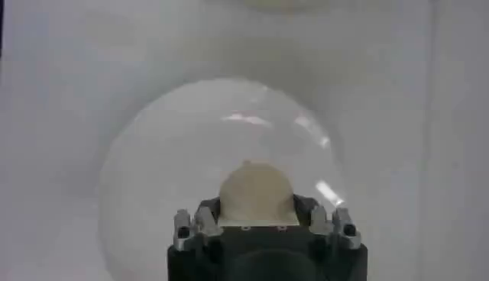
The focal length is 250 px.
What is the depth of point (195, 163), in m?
0.313
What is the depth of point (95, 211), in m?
0.287
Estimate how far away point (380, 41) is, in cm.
38.7
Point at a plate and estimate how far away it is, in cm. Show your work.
Pixel: (153, 168)
Edges: (100, 214), (316, 122)
Apparent size = √((316 − 100)² + (214 − 122)²) = 235 px
True size ≈ 28.6 cm
Distance from the camera = focal length × true size ÷ apparent size = 250 × 28.6 ÷ 235 = 30.4 cm
